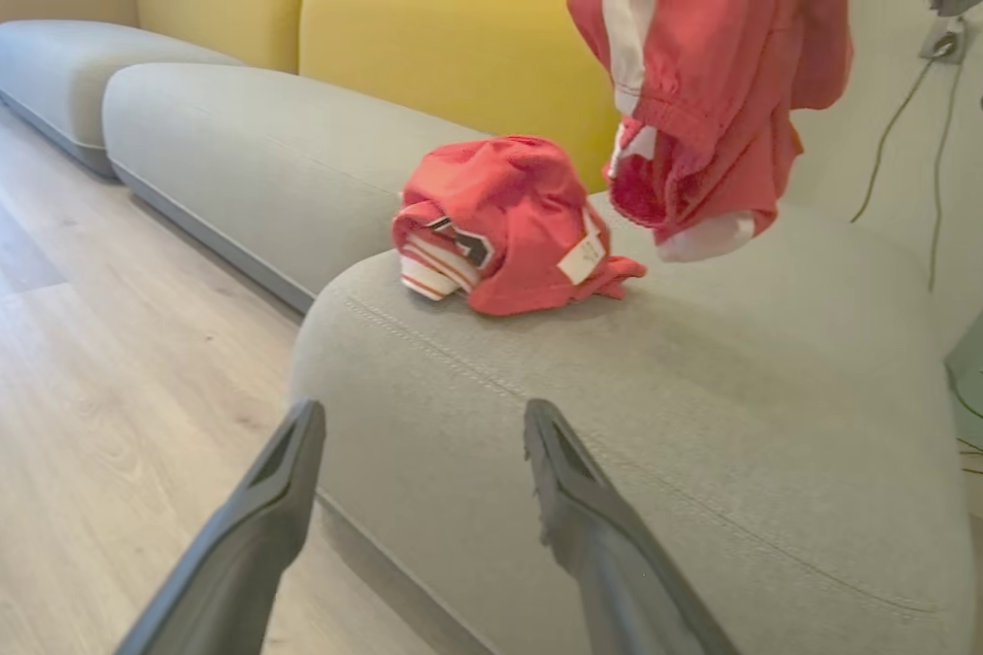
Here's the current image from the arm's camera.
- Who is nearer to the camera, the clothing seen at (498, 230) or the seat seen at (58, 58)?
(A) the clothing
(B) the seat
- (A) the clothing
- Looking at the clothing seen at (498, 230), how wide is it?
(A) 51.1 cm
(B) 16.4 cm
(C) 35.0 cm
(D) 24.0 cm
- (B) 16.4 cm
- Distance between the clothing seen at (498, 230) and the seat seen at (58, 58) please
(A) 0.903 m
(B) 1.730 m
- (B) 1.730 m
